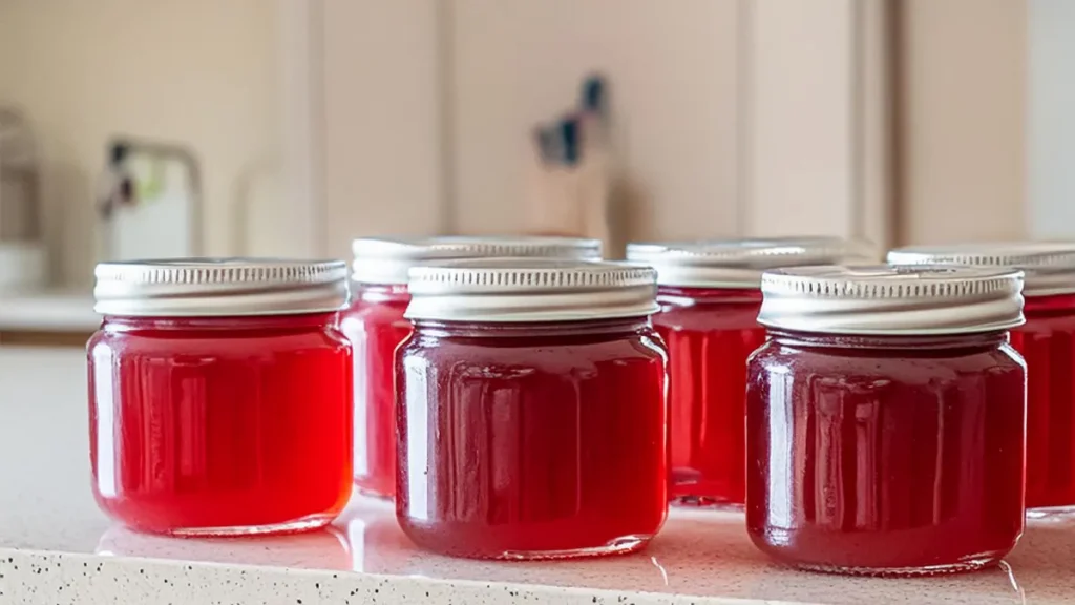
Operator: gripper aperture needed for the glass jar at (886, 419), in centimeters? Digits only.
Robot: 7.6
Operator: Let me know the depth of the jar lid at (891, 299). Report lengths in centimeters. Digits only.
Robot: 61.0
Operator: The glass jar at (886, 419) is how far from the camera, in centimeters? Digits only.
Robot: 60.6
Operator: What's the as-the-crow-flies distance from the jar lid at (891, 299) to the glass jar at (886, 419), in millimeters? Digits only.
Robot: 33
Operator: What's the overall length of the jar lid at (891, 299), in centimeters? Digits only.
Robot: 7.1
